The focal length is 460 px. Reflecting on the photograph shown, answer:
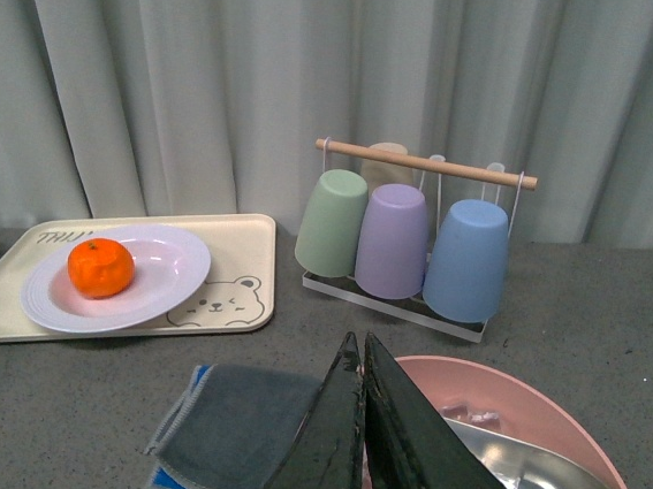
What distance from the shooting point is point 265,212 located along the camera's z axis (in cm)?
72.9

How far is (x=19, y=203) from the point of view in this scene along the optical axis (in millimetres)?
705

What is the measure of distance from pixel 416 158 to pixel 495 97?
0.192 m

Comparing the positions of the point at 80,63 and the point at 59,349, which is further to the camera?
the point at 80,63

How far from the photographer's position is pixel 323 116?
0.627 metres

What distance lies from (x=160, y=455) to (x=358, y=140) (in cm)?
49.6

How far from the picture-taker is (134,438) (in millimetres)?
399

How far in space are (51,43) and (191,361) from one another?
424 mm

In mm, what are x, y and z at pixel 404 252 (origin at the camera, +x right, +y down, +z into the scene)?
(78, 8, 464)

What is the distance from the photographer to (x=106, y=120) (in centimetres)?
61.4

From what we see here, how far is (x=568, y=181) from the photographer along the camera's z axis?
682mm

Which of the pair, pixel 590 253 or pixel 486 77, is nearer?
pixel 486 77

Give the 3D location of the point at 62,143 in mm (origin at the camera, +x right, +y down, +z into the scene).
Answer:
(-380, -146, 643)

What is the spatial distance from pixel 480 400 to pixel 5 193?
74.2 centimetres

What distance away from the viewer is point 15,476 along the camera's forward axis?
0.365 m

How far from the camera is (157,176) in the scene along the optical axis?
2.263ft

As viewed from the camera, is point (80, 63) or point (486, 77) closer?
point (80, 63)

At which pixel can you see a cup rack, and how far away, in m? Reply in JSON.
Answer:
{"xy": [431, 166], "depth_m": 0.508}
